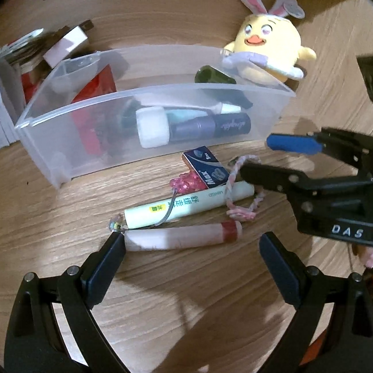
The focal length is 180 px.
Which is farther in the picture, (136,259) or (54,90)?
(54,90)

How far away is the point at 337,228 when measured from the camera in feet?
0.223

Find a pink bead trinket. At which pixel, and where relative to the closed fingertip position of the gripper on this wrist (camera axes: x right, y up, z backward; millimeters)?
(187, 184), offset (-3, 36, -18)

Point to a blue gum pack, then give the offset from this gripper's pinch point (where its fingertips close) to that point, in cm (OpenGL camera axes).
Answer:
[206, 170], offset (1.4, 4.8, -2.6)

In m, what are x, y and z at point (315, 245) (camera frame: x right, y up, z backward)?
(0.125, -0.058, -0.131)

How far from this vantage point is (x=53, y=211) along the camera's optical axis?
0.124m

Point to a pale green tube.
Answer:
(187, 203)

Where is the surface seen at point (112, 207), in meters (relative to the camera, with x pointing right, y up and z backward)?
(-0.061, -0.017, -0.135)

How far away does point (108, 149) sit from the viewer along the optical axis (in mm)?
135

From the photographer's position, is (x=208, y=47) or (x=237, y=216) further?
(x=208, y=47)

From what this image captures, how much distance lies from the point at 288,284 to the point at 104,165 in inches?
6.45

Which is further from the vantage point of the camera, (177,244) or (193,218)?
(193,218)

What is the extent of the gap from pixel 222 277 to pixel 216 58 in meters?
0.304

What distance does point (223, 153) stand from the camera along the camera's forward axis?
0.182 m

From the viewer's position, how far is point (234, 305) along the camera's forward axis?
0.101 m

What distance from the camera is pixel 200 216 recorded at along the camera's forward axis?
0.139 meters

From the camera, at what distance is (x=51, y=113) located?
82 mm

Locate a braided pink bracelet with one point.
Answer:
(240, 212)

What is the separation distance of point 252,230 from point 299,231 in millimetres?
51

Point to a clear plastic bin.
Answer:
(164, 149)

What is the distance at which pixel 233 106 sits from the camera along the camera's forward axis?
0.142 metres

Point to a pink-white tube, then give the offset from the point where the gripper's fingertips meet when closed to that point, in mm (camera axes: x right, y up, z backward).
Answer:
(181, 236), offset (-8, 0, 15)
